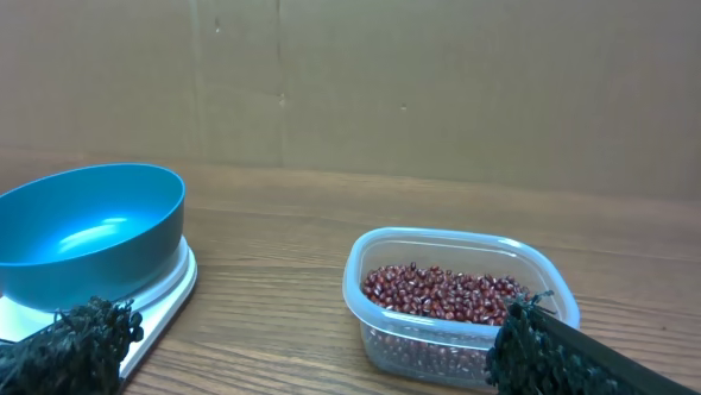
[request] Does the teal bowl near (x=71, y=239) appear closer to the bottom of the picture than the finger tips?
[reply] No.
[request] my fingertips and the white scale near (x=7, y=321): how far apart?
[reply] Approx. 13 inches.
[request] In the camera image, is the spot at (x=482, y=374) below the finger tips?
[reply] Yes.
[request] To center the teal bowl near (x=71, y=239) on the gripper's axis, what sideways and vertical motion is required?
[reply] Left: 10 inches and down: 6 inches.
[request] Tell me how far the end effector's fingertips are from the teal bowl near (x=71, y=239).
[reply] Approx. 15 inches.
